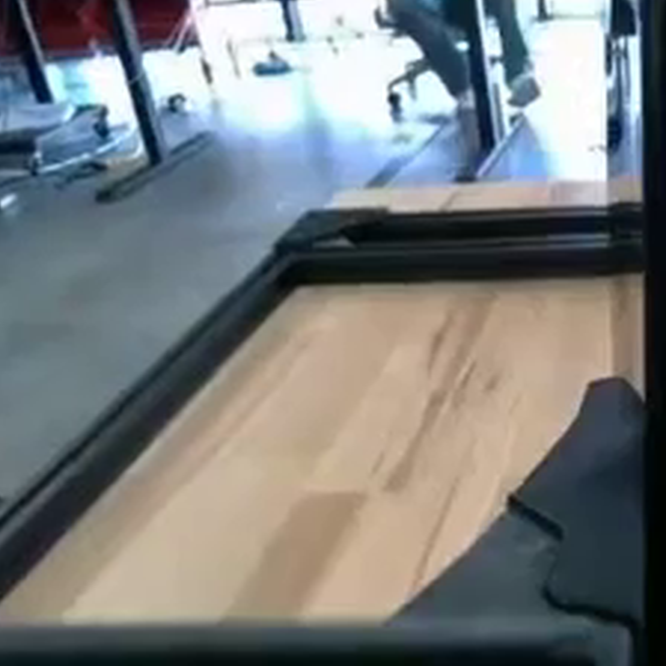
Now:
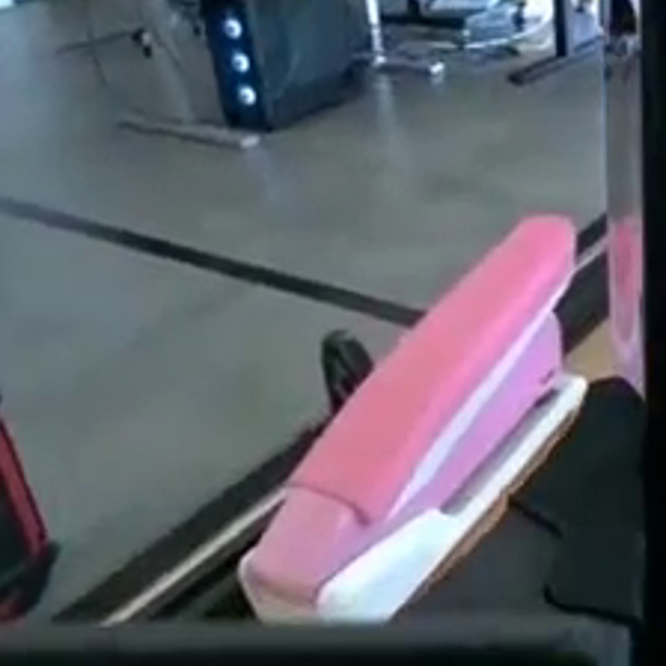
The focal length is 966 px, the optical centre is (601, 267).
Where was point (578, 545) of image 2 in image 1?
on the gripper
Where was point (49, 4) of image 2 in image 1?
out of view
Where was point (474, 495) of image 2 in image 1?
out of view
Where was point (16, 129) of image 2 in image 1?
out of view
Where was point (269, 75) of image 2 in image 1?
out of view
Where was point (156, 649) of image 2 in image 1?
on the gripper
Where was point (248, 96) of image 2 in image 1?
out of view
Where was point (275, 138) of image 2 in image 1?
out of view
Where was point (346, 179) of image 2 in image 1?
out of view
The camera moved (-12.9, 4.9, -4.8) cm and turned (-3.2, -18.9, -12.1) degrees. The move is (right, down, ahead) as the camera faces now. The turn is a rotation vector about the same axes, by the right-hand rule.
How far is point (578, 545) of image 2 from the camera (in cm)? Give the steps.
In image 1: it moves with the camera, so can't triangulate
Estimated depth ≈ 6.7 cm
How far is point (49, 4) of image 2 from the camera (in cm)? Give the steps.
In image 1: out of view, so can't triangulate
Estimated depth ≈ 518.5 cm
